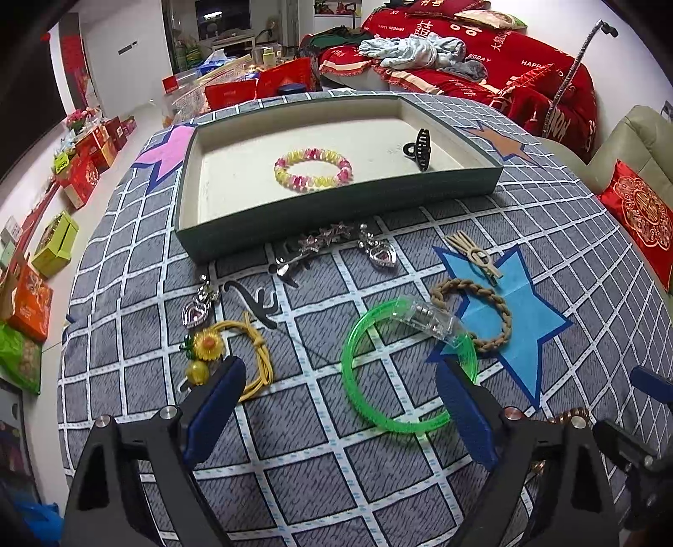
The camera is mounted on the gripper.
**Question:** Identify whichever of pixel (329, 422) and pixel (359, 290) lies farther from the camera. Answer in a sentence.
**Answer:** Comparing how far pixel (329, 422) and pixel (359, 290) are from the camera, the farther is pixel (359, 290).

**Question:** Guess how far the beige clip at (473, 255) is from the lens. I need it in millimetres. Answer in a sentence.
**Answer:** Relative to the camera, the beige clip at (473, 255) sits at a depth of 178 millimeters.

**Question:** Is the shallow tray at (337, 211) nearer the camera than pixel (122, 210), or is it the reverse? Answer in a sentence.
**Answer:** Of the two, the shallow tray at (337, 211) and pixel (122, 210), the one nearest the camera is the shallow tray at (337, 211).

